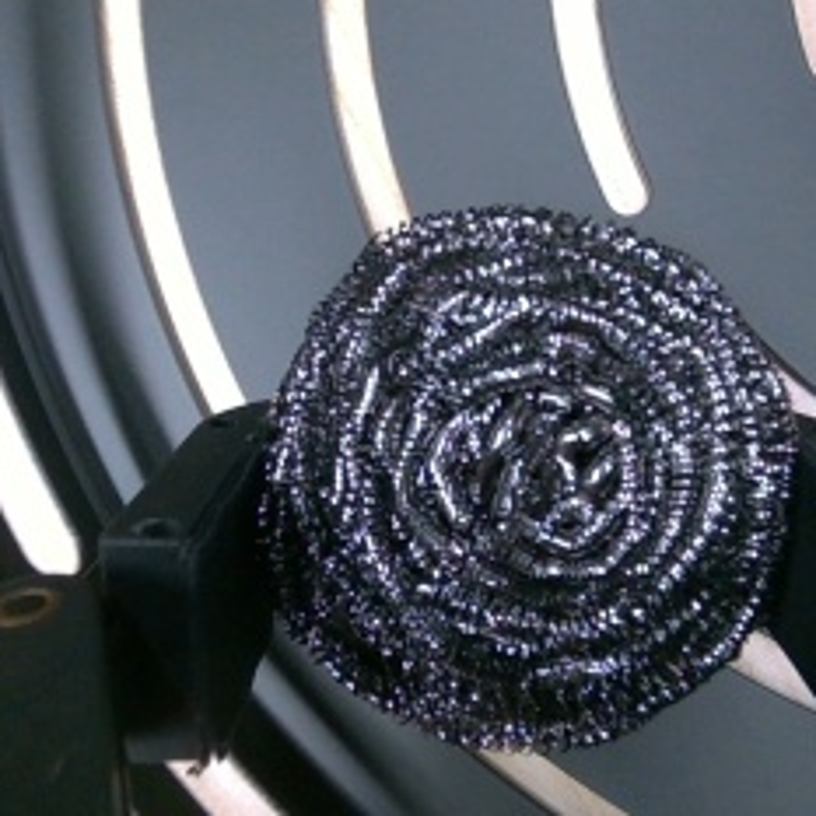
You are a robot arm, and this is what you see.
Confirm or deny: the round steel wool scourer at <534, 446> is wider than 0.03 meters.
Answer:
yes
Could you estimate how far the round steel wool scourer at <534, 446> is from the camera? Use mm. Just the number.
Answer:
62
